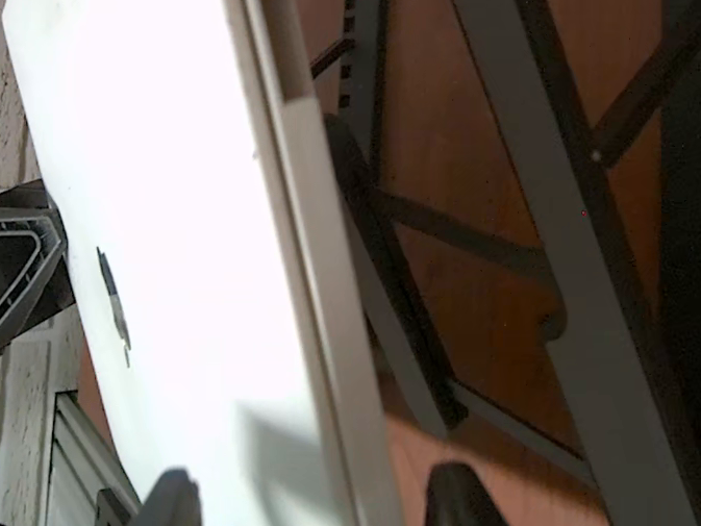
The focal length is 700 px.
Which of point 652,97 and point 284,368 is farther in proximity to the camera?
point 652,97

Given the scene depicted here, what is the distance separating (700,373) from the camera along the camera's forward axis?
203 mm

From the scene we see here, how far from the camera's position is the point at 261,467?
11.1 cm

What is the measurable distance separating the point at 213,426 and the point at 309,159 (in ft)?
0.22

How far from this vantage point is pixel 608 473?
190 mm

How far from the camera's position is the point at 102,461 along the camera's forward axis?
2.419 ft

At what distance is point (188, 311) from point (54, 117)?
0.402 ft

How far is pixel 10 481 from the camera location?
88.8 cm

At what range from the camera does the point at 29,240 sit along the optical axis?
0.33 m

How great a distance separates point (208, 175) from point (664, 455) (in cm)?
12.6

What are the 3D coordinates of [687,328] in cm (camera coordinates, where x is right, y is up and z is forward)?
(9.3, -1.5, 20.5)

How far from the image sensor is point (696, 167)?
19.8cm

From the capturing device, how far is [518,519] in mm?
267

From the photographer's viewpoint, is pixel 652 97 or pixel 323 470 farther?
pixel 652 97

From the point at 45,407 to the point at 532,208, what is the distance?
0.87 m

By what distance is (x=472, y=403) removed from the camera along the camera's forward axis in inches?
9.79

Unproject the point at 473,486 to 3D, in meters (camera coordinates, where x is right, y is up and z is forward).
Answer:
(0.015, -0.025, 0.095)

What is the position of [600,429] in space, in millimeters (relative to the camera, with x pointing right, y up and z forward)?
(60, -35, 183)

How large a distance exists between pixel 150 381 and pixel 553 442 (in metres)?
0.12

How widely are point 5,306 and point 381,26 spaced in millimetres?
219
